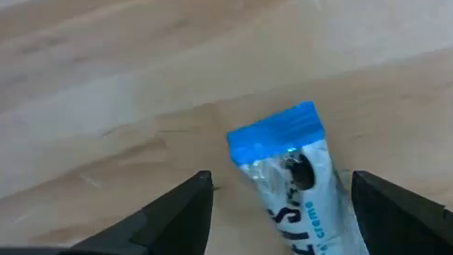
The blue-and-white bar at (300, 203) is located 1.4 centimeters from the end effector's fingertips.
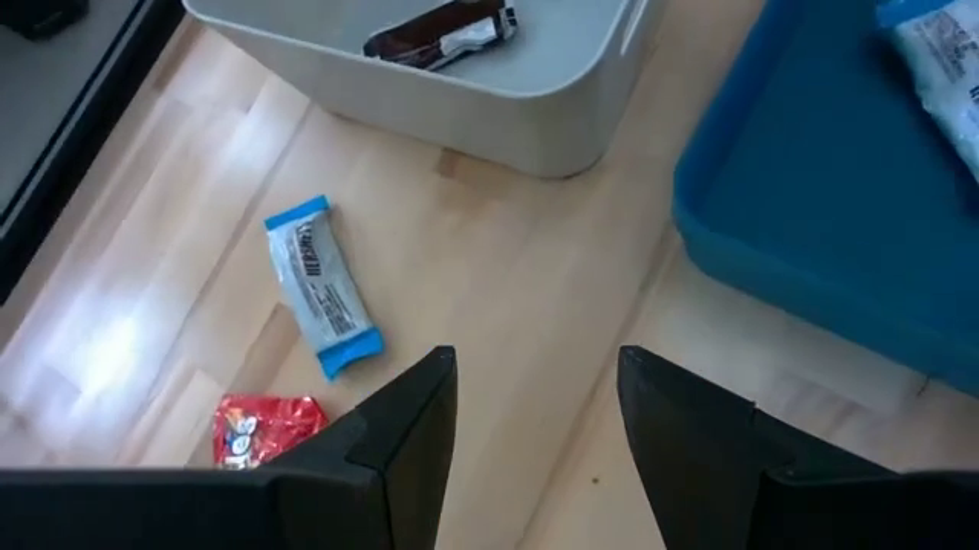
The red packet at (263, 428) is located 18.1 centimeters from the end effector's fingertips.
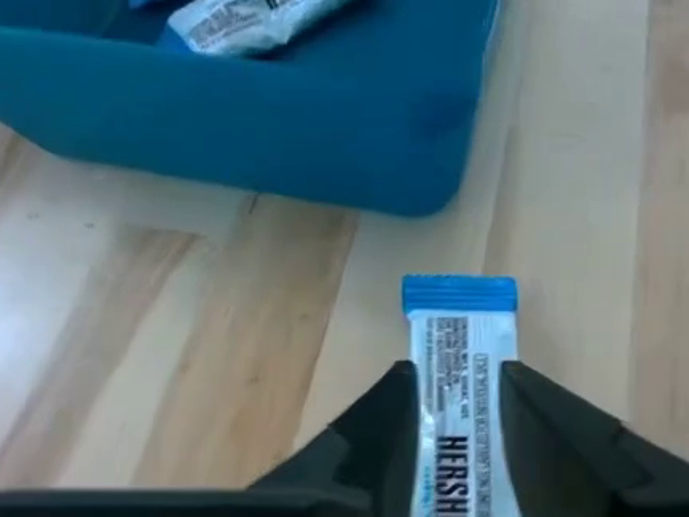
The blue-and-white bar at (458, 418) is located 1.8 centimeters from the end effector's fingertips.
